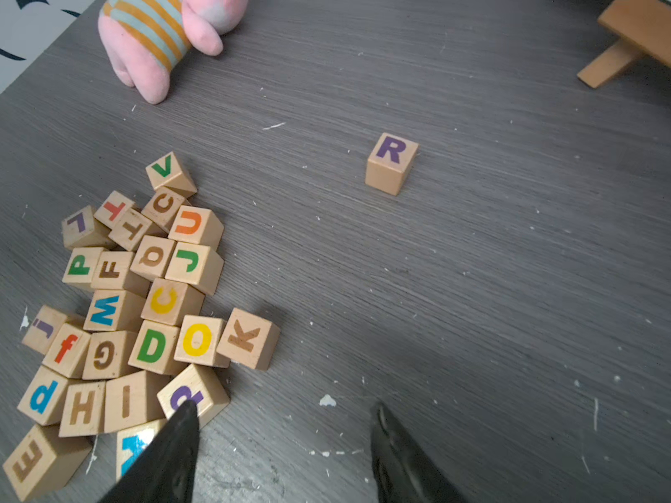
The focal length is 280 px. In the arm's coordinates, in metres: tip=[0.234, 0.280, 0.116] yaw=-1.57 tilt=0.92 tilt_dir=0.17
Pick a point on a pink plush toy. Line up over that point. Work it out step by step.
Pink plush toy: pixel (149, 30)
Spot straight below the gripper: (332, 405)
Error right in the picture ≈ -0.166 m
Error up in the picture ≈ 0.323 m
Picture right, in the arm's axes = (cos(yaw), sin(yaw)) = (cos(-1.57), sin(-1.57)) = (0.001, -1.000)
Picture up, in the arm's axes = (-sin(yaw), cos(yaw)) = (1.000, 0.001)
Move = error right × picture right + error up × picture up = -0.166 × (0.001, -1.000) + 0.323 × (1.000, 0.001) = (0.323, 0.166) m
New position = tip + move = (0.234, 0.280) + (0.323, 0.166) = (0.557, 0.446) m
Distance to move = √(0.323² + 0.166²) = 0.363 m
Already lined up (within 0.02 m)? 0.363 ≥ 0.02, so no
